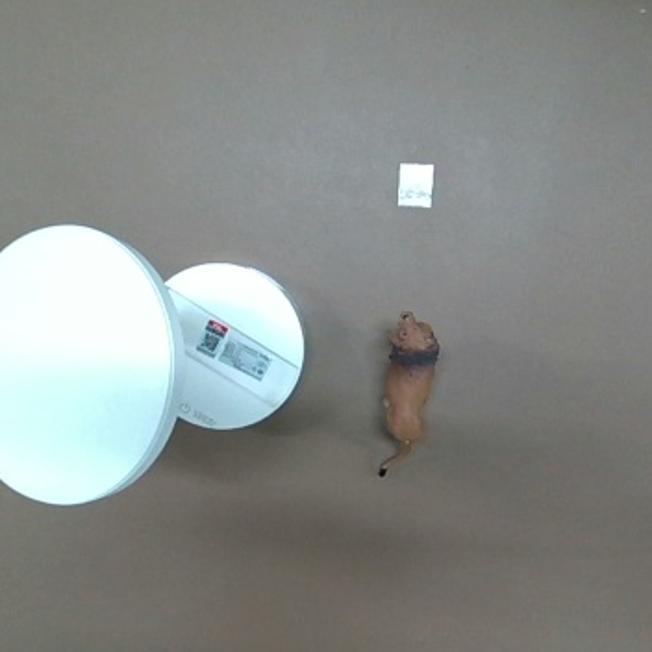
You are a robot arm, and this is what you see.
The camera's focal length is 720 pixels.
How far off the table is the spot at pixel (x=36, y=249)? 23cm
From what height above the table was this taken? 54cm
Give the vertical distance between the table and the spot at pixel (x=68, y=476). 25cm
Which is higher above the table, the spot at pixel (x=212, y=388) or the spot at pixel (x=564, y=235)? the spot at pixel (x=212, y=388)
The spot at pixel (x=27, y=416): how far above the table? 24cm
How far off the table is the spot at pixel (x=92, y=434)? 25cm
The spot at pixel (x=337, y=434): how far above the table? 0cm
